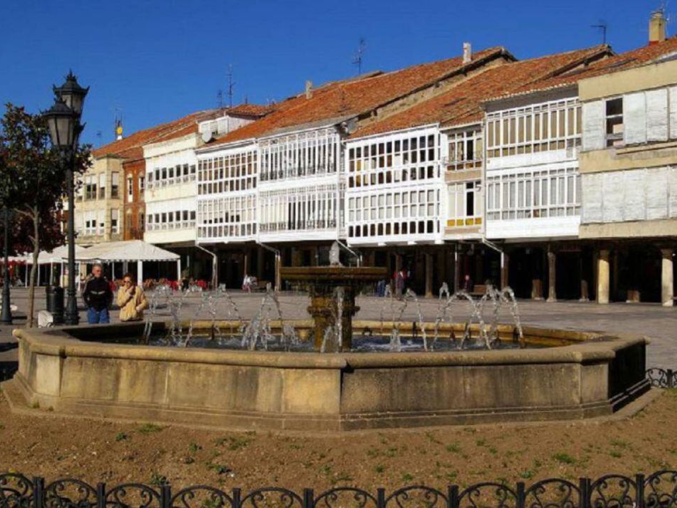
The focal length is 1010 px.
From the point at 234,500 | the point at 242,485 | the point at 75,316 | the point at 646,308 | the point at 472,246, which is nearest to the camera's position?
the point at 234,500

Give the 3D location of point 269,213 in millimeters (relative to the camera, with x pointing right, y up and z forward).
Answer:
(-4118, 2442, 60866)

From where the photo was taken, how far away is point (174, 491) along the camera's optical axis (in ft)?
26.5

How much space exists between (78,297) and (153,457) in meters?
47.7

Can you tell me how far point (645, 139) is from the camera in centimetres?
4000

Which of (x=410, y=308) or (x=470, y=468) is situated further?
(x=410, y=308)

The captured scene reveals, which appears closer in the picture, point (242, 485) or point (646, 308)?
point (242, 485)

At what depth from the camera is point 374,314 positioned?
3518cm

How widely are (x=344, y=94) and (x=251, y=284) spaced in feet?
42.9

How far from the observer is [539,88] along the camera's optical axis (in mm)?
44767

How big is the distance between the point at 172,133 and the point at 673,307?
47.0 meters

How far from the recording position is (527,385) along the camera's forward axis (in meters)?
9.73

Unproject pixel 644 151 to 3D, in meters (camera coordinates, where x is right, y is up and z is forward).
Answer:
(12.13, 4.08, 40.09)

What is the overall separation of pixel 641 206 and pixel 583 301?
5.69 metres

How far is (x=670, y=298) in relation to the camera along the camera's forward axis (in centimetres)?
4037

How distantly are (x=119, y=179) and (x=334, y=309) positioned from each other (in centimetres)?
6761

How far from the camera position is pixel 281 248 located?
6239 centimetres

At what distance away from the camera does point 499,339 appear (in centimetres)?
1647

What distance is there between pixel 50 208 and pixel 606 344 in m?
27.3

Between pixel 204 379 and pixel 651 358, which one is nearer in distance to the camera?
pixel 204 379

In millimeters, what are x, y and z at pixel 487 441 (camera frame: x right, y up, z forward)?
(1334, -1673, 9056)

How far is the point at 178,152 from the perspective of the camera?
70184 millimetres

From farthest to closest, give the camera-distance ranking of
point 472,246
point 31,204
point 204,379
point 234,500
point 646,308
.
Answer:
point 472,246
point 646,308
point 31,204
point 204,379
point 234,500
